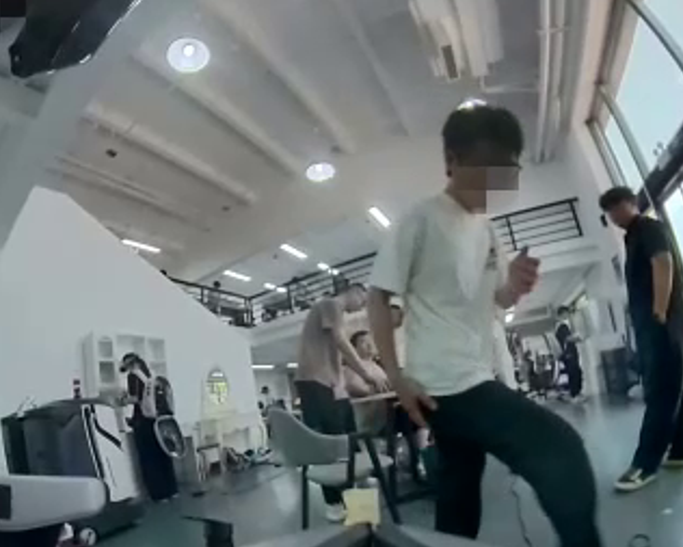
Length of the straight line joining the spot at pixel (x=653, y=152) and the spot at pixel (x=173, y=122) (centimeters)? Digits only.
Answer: 782.0
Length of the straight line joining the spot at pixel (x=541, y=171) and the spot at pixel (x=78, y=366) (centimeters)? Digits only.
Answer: 817.9
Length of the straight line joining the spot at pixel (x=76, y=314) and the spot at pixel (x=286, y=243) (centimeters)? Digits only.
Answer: 596.6
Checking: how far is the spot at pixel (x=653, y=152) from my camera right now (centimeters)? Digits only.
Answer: 301.2
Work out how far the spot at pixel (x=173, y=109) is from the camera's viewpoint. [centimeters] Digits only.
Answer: 606.4
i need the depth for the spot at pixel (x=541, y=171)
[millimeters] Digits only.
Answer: 6090
